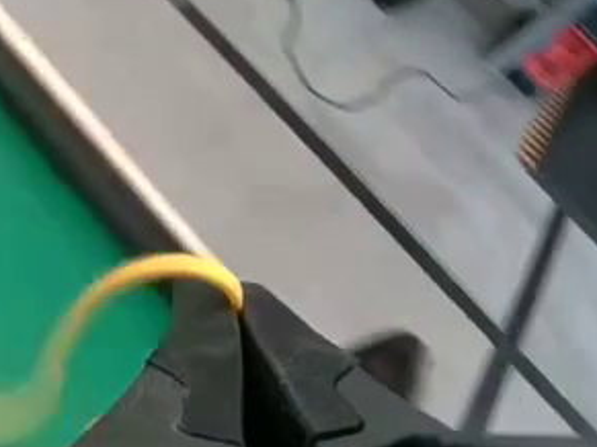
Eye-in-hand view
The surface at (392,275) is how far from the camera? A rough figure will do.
Roughly 182 cm.
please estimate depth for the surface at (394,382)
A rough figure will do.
Roughly 36 cm.
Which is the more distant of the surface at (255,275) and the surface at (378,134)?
The surface at (378,134).
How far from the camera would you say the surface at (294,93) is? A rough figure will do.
Roughly 197 cm.
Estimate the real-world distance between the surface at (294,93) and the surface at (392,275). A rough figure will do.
Roughly 59 cm.
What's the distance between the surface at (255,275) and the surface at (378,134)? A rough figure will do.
Roughly 78 cm.
